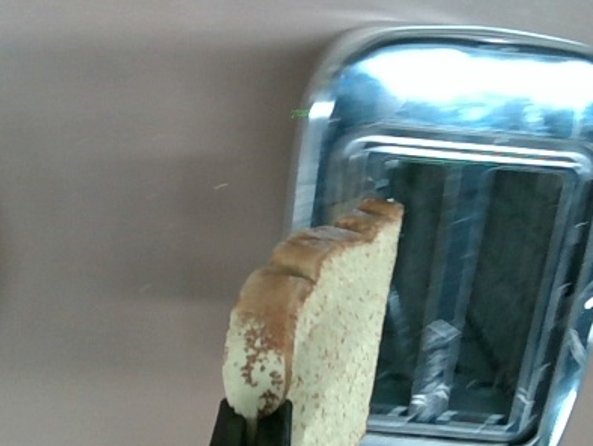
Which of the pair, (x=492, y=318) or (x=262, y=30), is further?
(x=262, y=30)

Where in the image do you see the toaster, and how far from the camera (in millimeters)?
[471, 268], 282 millimeters

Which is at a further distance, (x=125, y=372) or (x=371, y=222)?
(x=125, y=372)

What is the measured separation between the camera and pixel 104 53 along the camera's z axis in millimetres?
425

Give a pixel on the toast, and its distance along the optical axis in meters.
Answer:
(313, 329), 0.174 meters

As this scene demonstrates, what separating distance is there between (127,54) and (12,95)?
0.096 m

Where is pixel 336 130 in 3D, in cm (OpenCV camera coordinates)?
(1.8, -4.1, 25.7)

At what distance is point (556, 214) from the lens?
0.274m

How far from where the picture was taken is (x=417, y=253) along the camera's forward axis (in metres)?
0.284

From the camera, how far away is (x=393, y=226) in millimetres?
220

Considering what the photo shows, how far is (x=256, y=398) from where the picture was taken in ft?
0.480

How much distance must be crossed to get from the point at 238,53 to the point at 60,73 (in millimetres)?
134

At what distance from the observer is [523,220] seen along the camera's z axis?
0.309m

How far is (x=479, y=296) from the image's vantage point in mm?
372

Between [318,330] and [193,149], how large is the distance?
297mm

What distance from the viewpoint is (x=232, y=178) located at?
1.487ft

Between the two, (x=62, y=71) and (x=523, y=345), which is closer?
(x=523, y=345)

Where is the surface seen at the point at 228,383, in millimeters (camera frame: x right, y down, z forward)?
(-18, 41, 149)

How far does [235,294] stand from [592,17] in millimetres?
339
